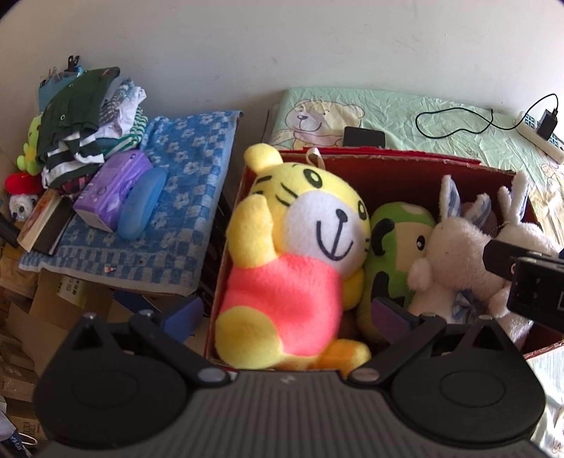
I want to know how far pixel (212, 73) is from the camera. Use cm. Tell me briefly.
Pixel (212, 73) has a depth from the camera of 52.1 centimetres.
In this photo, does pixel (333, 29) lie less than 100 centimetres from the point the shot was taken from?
yes
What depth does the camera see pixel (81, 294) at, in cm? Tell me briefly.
The depth of pixel (81, 294) is 88.8 centimetres.
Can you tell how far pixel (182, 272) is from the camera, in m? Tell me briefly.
The camera sees pixel (182, 272) at a depth of 0.338 metres.
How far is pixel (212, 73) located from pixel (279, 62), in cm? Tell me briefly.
The straight-line distance between pixel (212, 73) and pixel (279, 62) is 16.5 centimetres.
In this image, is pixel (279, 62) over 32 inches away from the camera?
no
